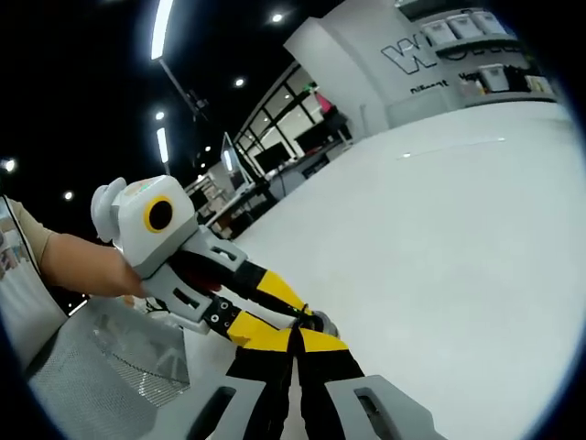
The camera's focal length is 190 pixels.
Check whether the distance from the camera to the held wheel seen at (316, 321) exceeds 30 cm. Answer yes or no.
No.

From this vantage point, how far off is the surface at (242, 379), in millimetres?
Roughly 52 mm.

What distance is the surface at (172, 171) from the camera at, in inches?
Looks like 134.9 in.

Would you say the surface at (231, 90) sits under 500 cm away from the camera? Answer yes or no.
Yes.

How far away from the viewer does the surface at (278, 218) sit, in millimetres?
About 531 mm.

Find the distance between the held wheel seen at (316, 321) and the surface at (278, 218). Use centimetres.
Estimated: 41.5 cm.

